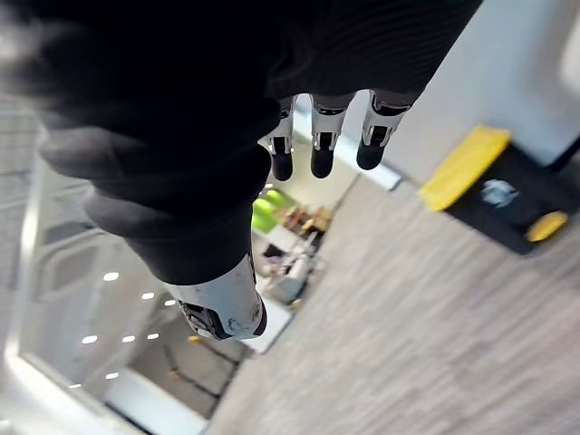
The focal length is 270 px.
Give me the range from the camera to point [406, 61]. (Unit: m) Tell me briefly. Answer: About 0.143 m from the camera.
What is the distance between the camera and point [522, 178] (m)? Tell me briefly. Answer: 0.968 m.
what is distance of point [365, 344] to the camera
(Unit: m) Tell me briefly. Answer: Looks like 1.883 m.
Range to point [134, 198] (m)? Answer in a sentence. Answer: That's 0.139 m.
Taking depth into account, what's the distance between point [522, 178] and point [378, 69] (m)? Tell me briefly. Answer: Around 1.146 m.
Okay, point [415, 400] versus point [378, 69]: which one's closer to the camera? Answer in a sentence. Answer: It's point [378, 69].
